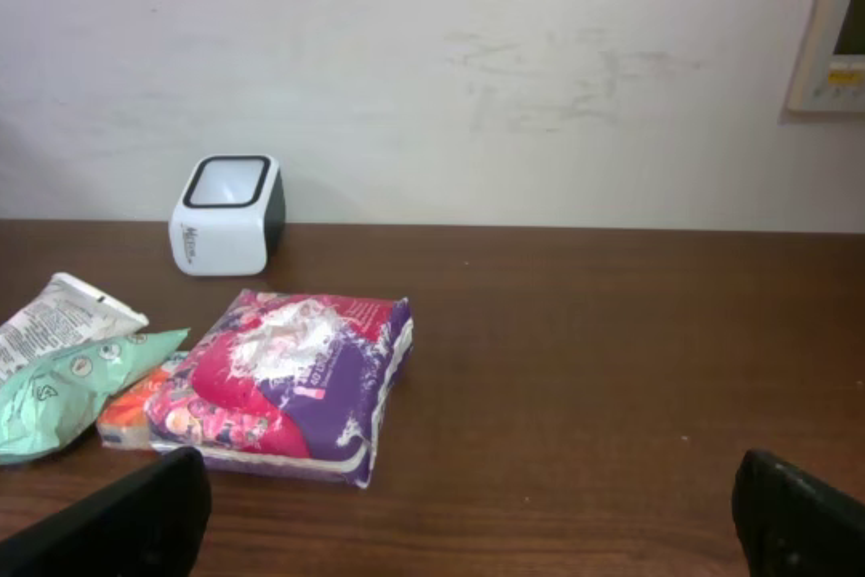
left/right distance from the fingertips to the teal pouch near [47, 403]
Give it in cm.
Answer: 22.9 cm to the left.
how far do I still have to push forward to be even with the teal pouch near [47, 403]
Give it in cm.
Answer: About 15.6 cm.
